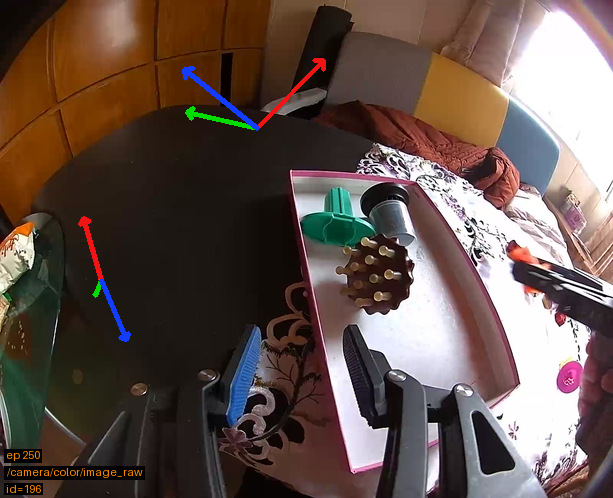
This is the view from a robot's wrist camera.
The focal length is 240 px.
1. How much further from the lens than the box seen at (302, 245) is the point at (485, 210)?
176 millimeters
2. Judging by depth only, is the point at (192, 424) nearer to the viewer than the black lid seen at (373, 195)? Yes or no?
yes
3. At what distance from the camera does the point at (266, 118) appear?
458 millimeters
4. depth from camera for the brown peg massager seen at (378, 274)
165 millimeters
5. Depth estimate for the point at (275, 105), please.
585 millimeters
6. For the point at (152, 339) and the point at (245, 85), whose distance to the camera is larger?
the point at (245, 85)
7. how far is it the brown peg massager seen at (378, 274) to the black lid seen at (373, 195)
109 millimeters
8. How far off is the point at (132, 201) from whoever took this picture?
253 millimeters
